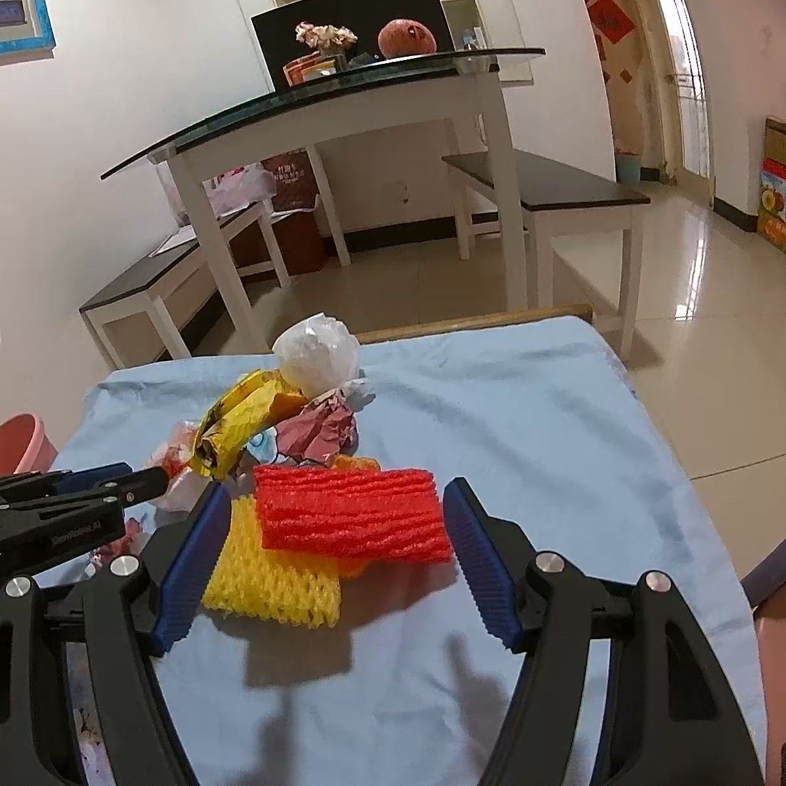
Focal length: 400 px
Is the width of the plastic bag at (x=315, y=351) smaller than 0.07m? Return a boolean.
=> true
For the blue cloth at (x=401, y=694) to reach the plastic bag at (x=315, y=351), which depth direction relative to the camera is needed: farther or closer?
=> farther
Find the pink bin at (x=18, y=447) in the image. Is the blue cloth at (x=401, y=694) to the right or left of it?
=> right
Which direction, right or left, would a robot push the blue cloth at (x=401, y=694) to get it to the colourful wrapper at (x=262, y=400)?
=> left
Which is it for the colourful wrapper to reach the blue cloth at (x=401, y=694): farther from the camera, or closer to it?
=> closer
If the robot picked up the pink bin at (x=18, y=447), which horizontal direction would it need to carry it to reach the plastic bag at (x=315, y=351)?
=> right
